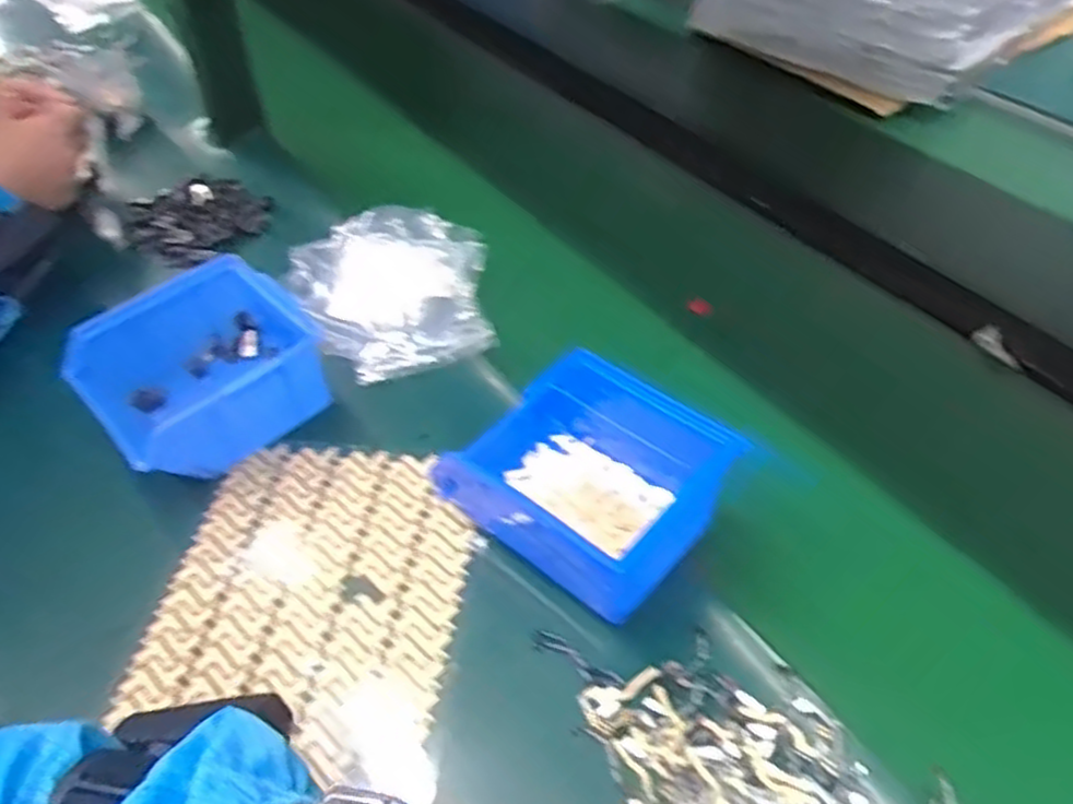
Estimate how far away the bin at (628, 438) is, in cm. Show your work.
Endpoints: (438, 458), (639, 607)
Actual size ≈ 14.1 cm
Size in the image = sqrt((639 - 438)^2 + (607 - 458)^2) = 250 px
Focal length ≈ 830 px
Depth = focal length * actual size / size in the image = 830 * 14.1 / 250 = 46.8 cm
